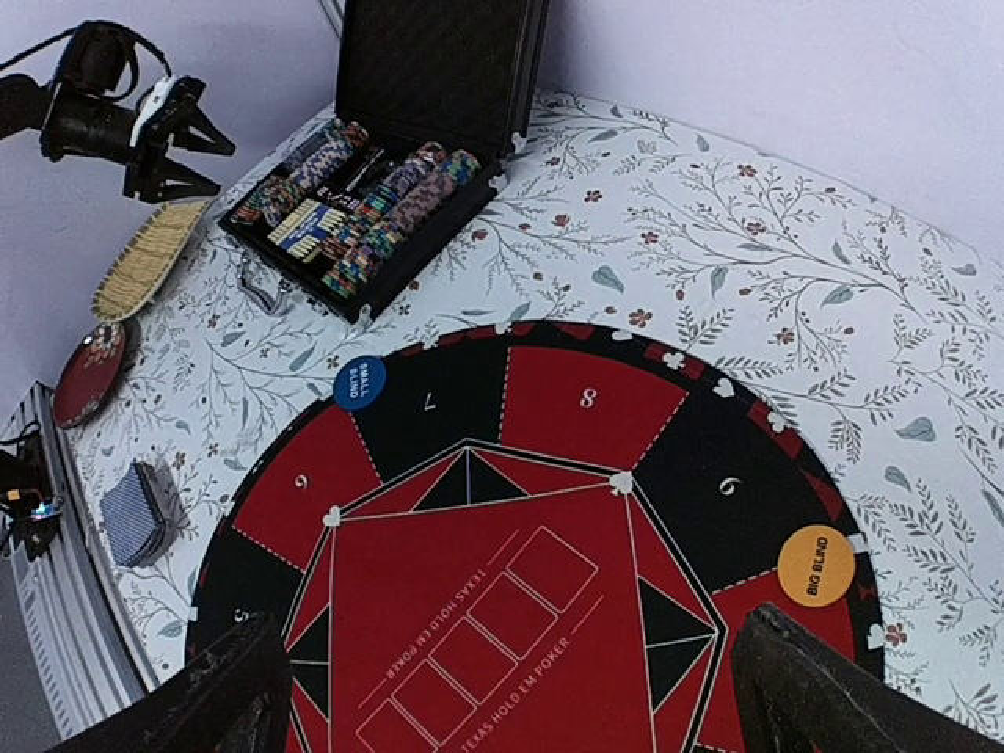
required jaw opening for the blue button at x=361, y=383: 4.9cm
